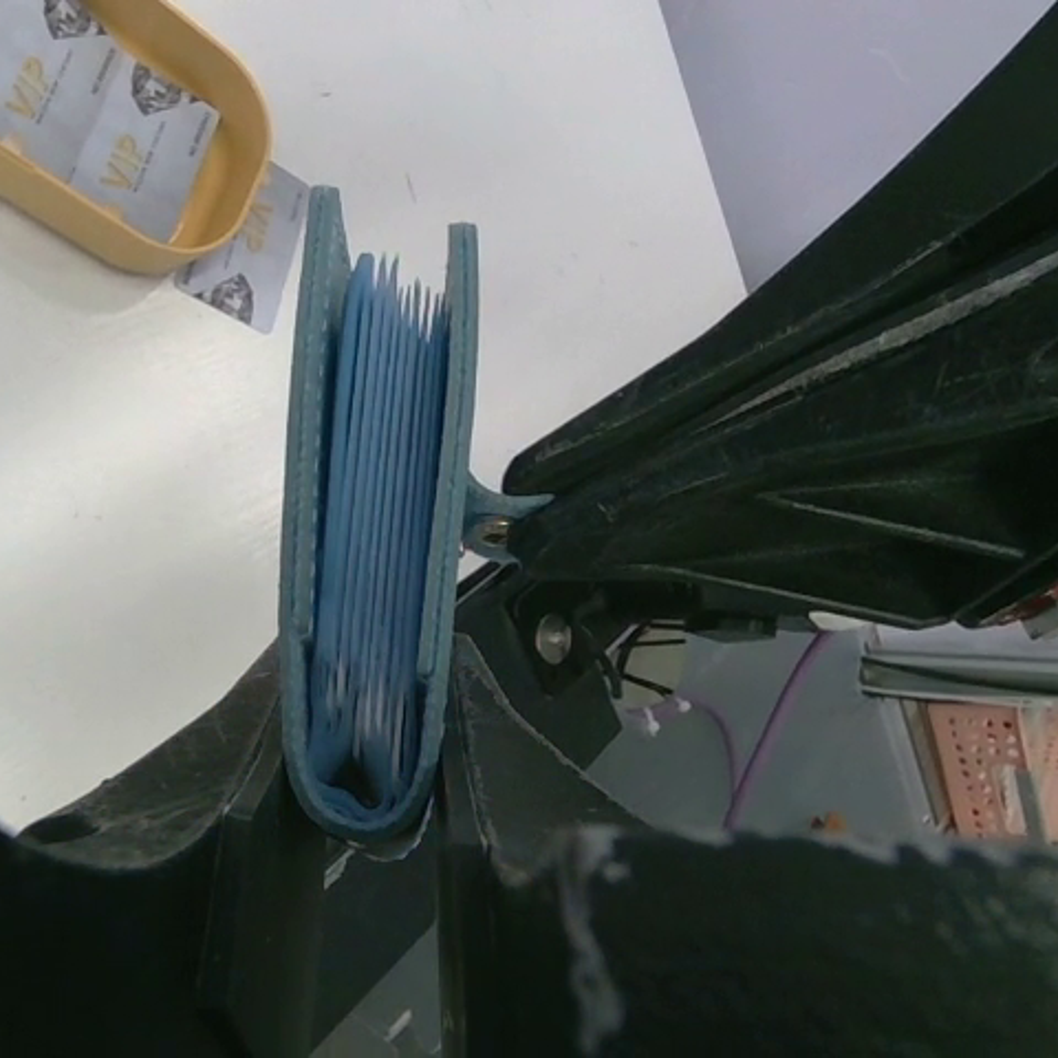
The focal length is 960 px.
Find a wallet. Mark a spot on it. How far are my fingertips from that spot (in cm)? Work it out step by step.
Where the fingertips would meet: pixel (388, 646), depth ≈ 14.9 cm
Wallet: pixel (369, 530), depth ≈ 10.5 cm
Forward = object depth - fingertip depth = 10.5 - 14.9 = -4.4 cm
Right of the fingertips ≈ -0.1 cm
Down from the fingertips ≈ -1.8 cm
Distance = √(forward² + right² + down²) = √((-4.4)² + (-0.1)² + (-1.8)²) = 4.8 cm
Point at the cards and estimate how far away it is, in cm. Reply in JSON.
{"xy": [67, 91], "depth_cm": 39.9}
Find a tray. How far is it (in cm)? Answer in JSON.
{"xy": [232, 133], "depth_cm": 44.2}
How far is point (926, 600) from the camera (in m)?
0.167
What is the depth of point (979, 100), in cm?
13.0
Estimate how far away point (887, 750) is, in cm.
87.1
